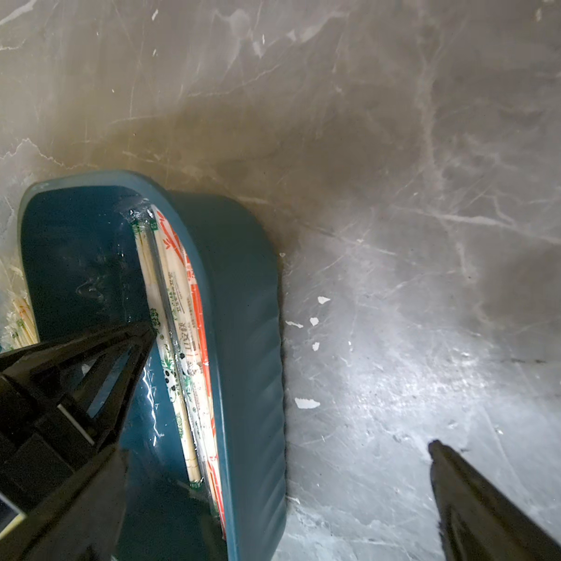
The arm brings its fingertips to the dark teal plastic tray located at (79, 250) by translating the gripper 130 millimetres left, 9 millimetres up and 139 millimetres forward.
